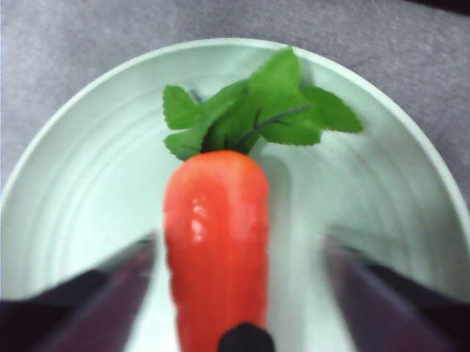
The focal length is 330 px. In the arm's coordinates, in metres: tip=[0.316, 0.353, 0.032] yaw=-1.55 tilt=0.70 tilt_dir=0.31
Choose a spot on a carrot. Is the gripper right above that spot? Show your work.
Carrot: at (217, 235)
Spot straight below the gripper: (240, 238)
Gap right in the image ≈ -0.003 m
Gap up in the image ≈ -0.001 m
Image right, in the arm's axes = (cos(yaw), sin(yaw)) = (cos(-1.55), sin(-1.55)) = (0.021, -1.000)
Image up, in the arm's axes = (-sin(yaw), cos(yaw)) = (1.000, 0.021)
Move = gap right · image right + gap up · image up = -0.003 · (0.021, -1.000) + (-0.001) · (1.000, 0.021) = (-0.001, 0.003) m
Target = tip + move = (0.316, 0.353) + (-0.001, 0.003) = (0.315, 0.356) m
Length of the move = √((-0.001)² + 0.003²) = 0.003 m
Lined up (within 0.02 m)? 0.003 < 0.02, so yes
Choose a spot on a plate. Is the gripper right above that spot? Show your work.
Plate: at (81, 183)
Spot straight below the gripper: (240, 238)
Gap right in the image ≈ -0.086 m
Gap up in the image ≈ 0.031 m
Image right, in the arm's axes = (cos(yaw), sin(yaw)) = (cos(-1.55), sin(-1.55)) = (0.021, -1.000)
Image up, in the arm's axes = (-sin(yaw), cos(yaw)) = (1.000, 0.021)
Move = gap right · image right + gap up · image up = -0.086 · (0.021, -1.000) + 0.031 · (1.000, 0.021) = (0.029, 0.087) m
Target = tip + move = (0.316, 0.353) + (0.029, 0.087) = (0.345, 0.440) m
Length of the move = √(0.029² + 0.087²) = 0.092 m
Lined up (within 0.02 m)? 0.092 ≥ 0.02, so no
